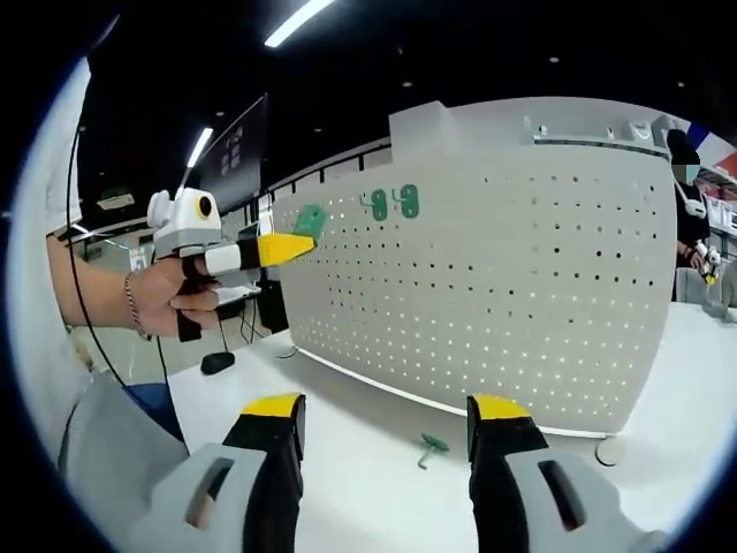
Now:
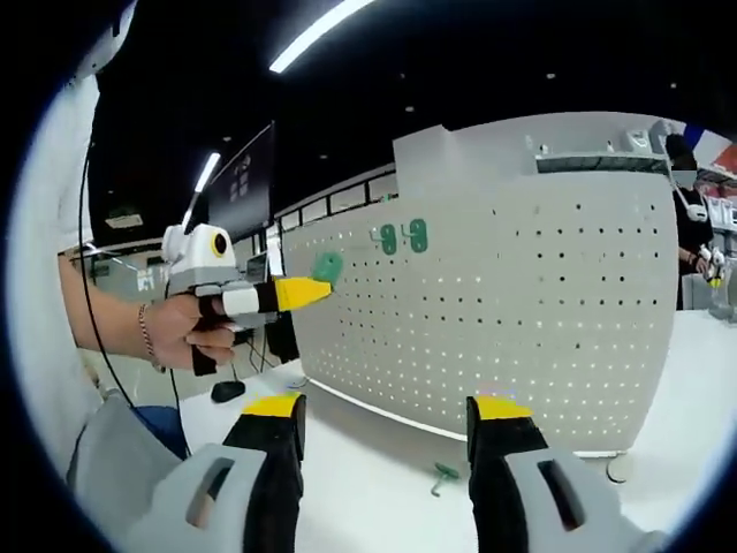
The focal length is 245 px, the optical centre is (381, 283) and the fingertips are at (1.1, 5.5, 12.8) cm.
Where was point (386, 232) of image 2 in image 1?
[377, 197]
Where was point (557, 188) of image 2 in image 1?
[555, 160]
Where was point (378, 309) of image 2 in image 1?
[367, 275]
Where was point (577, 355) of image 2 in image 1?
[570, 329]
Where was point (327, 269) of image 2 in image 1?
[310, 223]
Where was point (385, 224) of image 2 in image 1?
[376, 189]
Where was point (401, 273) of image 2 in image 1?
[391, 239]
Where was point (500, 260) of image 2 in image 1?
[493, 229]
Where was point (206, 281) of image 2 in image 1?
[190, 243]
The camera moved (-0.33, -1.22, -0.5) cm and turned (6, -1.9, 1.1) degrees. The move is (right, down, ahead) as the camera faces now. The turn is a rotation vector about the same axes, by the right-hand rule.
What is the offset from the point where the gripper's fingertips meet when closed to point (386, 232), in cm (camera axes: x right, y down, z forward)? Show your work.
In image 1: (377, 197)
Lens distortion: small
Without the rotation = (377, 197) rotated by (-6, 1.9, -1.1) degrees = (384, 225)
Disparity in y = 225 - 232 = -7 px, too small to triangulate
Depth ~ 35.4 cm
Right of the camera = (x - centre x) * depth / focal length = (386 - 381) * 35.4 / 245 = 0.7 cm
Down from the camera = (y - centre y) * depth / focal length = (232 - 283) * 35.4 / 245 = -7.4 cm
Offset = (right, down, depth) - fingertips = (0.7, -7.4, 35.4) - (1.1, 5.5, 12.8) = (-0.4, -12.9, 22.6) cm
Would closing now pinch that exact spot? no
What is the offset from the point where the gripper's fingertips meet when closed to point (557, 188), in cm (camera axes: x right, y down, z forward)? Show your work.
In image 1: (555, 160)
Lens distortion: too large to triangulate
Depth ~ 20.0 cm
Right of the camera ~ 19.1 cm
Down from the camera ~ -10.3 cm
Offset = (right, down, depth) - fingertips = (19.1, -10.3, 20.0) - (1.1, 5.5, 12.8) = (18.0, -15.8, 7.2) cm
Would closing now pinch that exact spot? no
